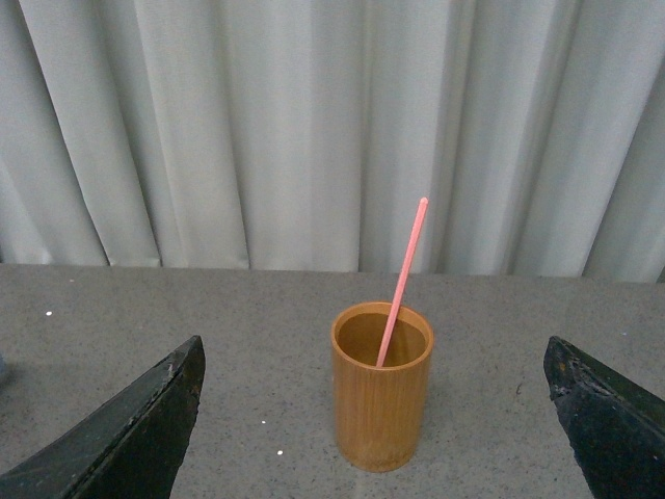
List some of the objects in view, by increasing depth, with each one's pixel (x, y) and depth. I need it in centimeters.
- brown cup: [379, 411]; 32.6 cm
- pink straw: [411, 245]; 35.2 cm
- gray curtain: [291, 134]; 55.1 cm

